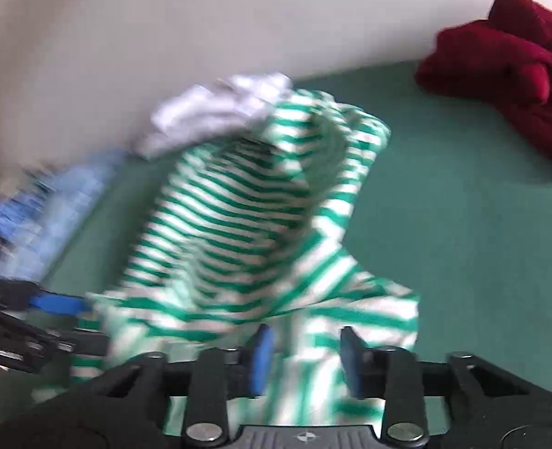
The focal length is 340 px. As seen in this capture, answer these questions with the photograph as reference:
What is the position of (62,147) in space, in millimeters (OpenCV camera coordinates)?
(-557, -210, 757)

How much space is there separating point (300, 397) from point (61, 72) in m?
0.780

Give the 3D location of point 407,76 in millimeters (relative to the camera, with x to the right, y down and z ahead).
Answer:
(179, -213, 428)

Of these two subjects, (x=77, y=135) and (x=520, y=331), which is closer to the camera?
(x=520, y=331)

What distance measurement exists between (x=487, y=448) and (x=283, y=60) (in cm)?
52.6

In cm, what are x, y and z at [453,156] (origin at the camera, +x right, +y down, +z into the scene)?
(16.3, -6.7, 28.6)

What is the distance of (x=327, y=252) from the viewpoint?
228mm

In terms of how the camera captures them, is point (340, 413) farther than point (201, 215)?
No

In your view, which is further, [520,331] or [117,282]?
[117,282]

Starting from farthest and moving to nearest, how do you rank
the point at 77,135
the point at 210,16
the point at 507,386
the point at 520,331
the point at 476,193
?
the point at 77,135 > the point at 210,16 > the point at 476,193 > the point at 520,331 > the point at 507,386

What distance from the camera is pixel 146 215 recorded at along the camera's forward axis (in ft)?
1.358

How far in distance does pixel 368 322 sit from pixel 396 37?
0.401m

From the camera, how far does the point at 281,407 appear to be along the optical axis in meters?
0.165

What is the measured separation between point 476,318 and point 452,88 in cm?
30.4

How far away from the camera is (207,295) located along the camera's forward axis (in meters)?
0.259

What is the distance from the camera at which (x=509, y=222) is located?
21.0 centimetres

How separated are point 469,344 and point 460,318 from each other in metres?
0.018

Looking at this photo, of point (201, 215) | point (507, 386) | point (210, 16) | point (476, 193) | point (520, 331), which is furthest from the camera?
point (210, 16)

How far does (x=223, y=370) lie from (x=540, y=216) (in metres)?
0.247

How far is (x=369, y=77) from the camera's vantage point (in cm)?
45.5

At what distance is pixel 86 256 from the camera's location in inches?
16.10

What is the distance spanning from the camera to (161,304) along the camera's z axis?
0.822 feet

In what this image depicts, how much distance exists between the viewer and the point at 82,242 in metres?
0.443
